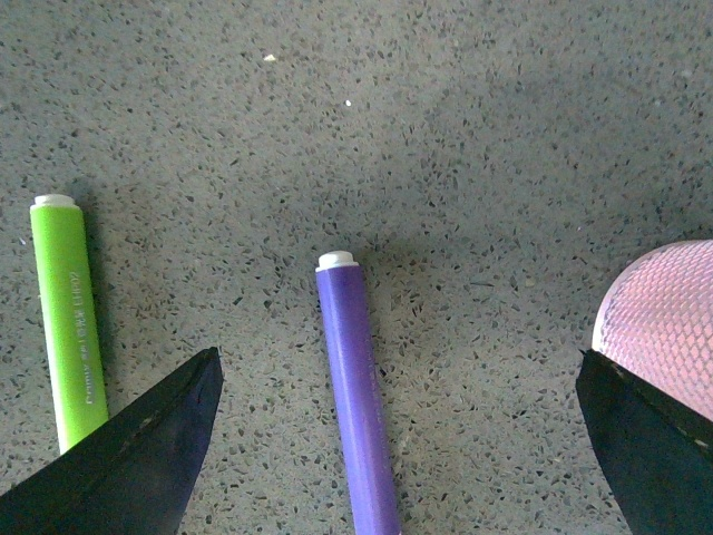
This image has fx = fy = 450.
The camera's distance to the surface at (169, 16) comes out to 17.5 cm.
The camera's distance to the surface at (418, 514) comes out to 15.6 cm.
The camera's distance to the surface at (58, 182) comes out to 16.8 cm.
The camera's distance to the surface at (295, 47) comes out to 17.4 cm.
The camera's distance to the surface at (48, 249) comes out to 15.3 cm.
The camera's distance to the surface at (281, 220) comes out to 16.7 cm.
